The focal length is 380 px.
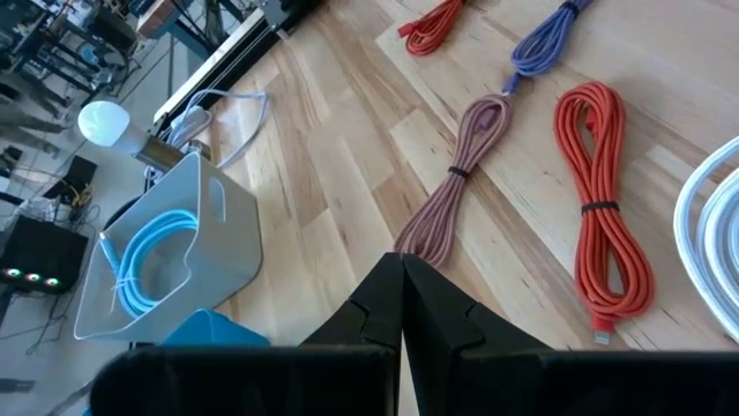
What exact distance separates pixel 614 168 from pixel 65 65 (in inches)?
231.49

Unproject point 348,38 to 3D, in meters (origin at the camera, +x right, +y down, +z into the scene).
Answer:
(-0.031, -0.224, 0.484)

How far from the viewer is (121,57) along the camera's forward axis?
4.76m

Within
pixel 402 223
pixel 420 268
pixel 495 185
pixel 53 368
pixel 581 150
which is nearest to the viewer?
pixel 420 268

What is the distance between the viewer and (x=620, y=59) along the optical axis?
26.1 centimetres

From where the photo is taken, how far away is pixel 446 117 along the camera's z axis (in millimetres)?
330

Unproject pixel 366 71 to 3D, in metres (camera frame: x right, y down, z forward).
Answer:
(-0.006, -0.161, 0.430)

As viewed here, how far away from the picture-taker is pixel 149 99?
366.4cm

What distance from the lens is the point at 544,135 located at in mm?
270

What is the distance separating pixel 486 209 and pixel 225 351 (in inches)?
10.06

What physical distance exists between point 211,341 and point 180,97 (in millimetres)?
554

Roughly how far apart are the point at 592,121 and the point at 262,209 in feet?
1.09

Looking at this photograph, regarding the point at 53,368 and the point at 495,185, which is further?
the point at 53,368

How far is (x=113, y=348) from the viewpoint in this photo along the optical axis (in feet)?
7.08

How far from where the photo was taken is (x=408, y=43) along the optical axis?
0.39 m

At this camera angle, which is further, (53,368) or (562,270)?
(53,368)

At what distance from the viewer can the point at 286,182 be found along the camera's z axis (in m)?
0.42

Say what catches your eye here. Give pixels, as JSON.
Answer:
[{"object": "pinkish-brown cable", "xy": [455, 173]}]
